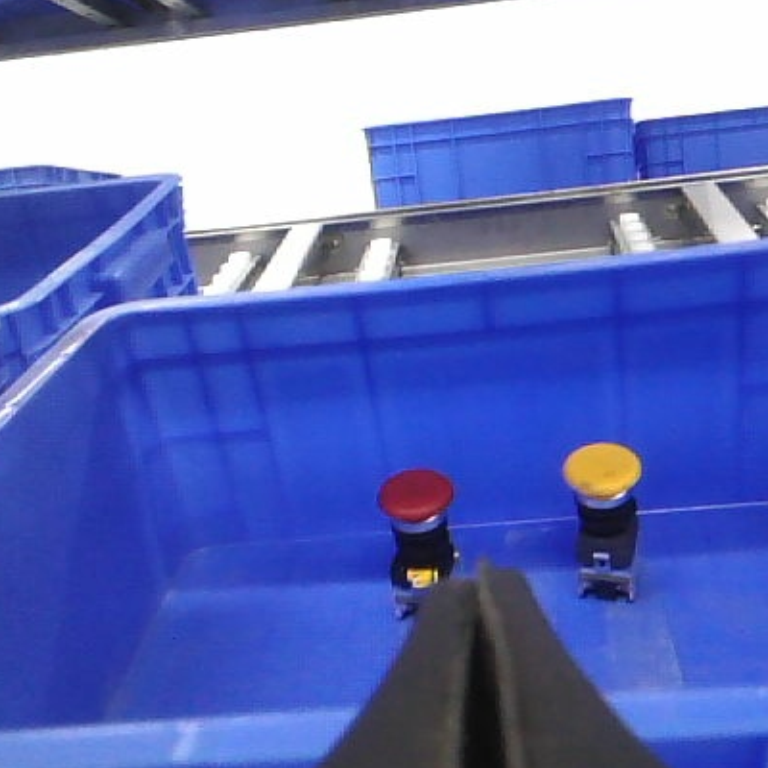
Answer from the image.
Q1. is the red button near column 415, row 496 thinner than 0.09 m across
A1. Yes

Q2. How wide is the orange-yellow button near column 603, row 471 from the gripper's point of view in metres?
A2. 0.038

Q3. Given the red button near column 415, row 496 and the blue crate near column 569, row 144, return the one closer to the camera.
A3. red button

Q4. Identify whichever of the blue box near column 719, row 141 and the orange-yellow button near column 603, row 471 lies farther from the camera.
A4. blue box

